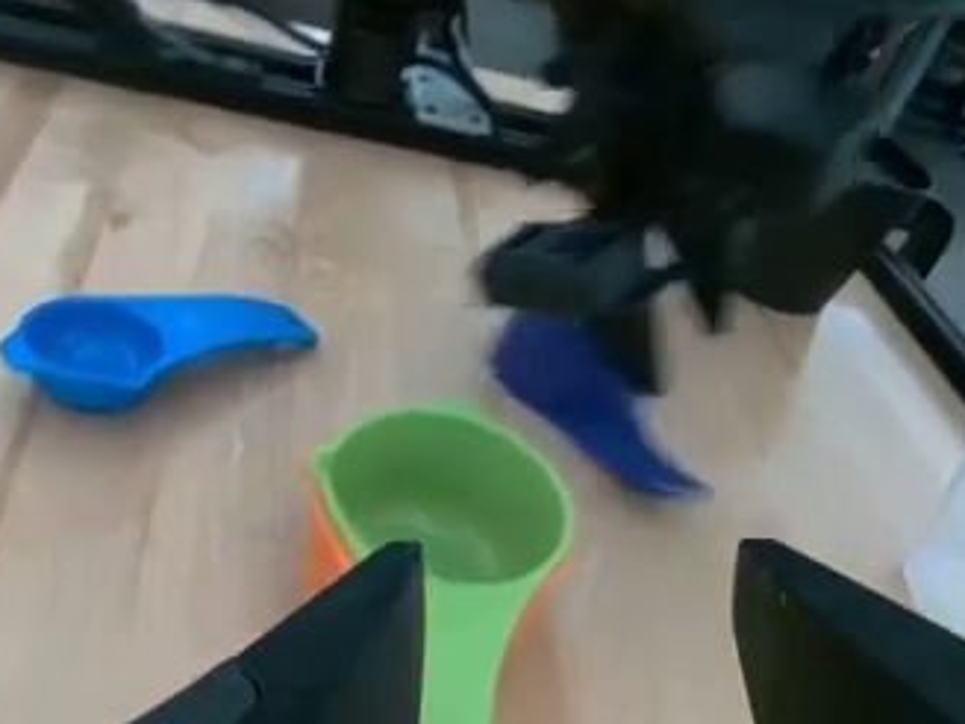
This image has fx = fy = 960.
Prompt: Depth estimate for the green cup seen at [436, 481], please. Report lengths in millimeters. Number only.
Response: 317

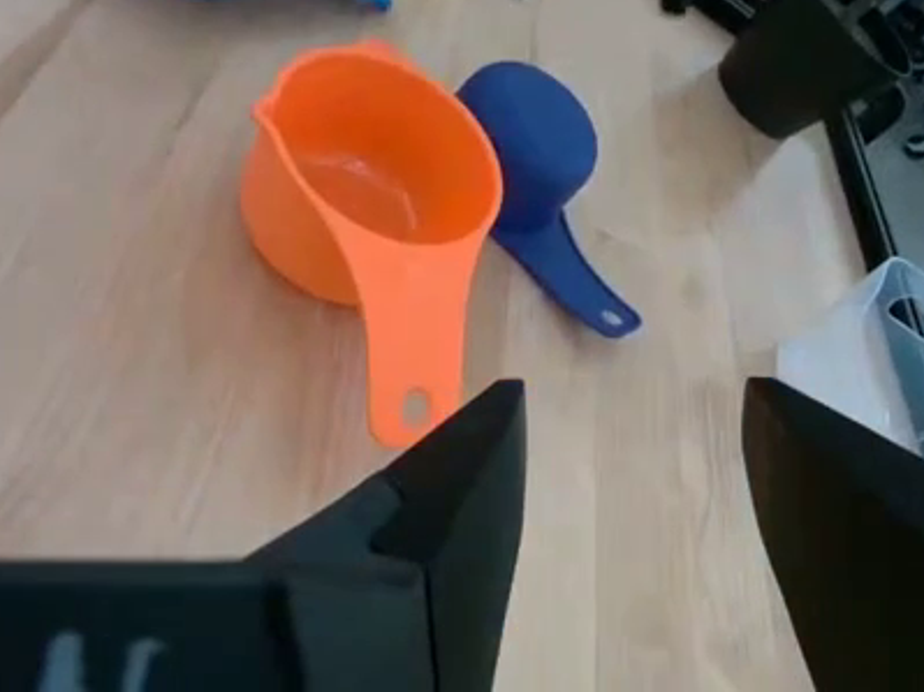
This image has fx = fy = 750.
Prompt: Depth estimate for the orange measuring cup, please. Report lengths in millimeters. Number only.
Response: 292

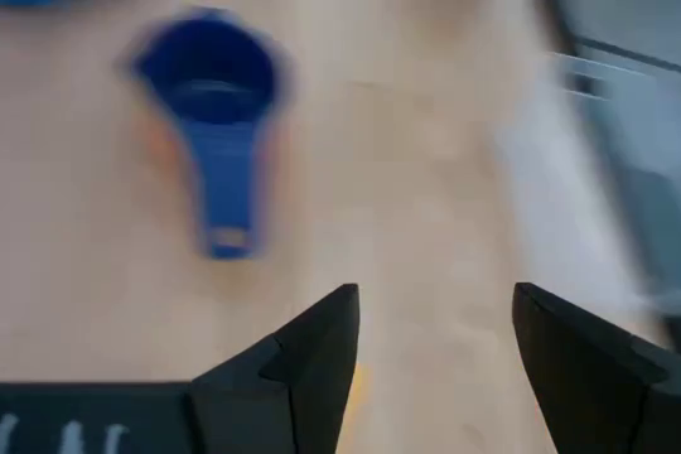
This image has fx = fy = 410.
Prompt: Depth estimate for the blue cup seen at [204, 67], please. Report lengths in millimeters. Number only.
Response: 232

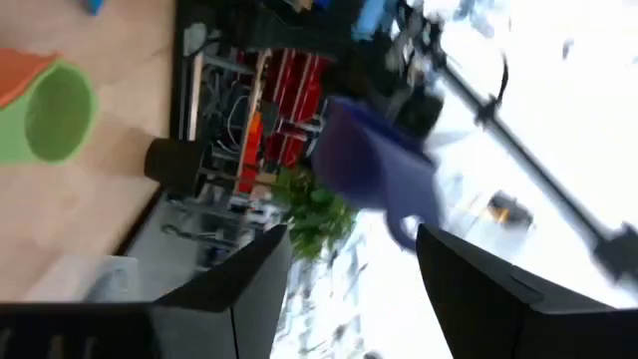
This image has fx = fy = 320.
Prompt: Depth estimate for the green cup, please. Report lengths in millimeters. Number only.
Response: 266

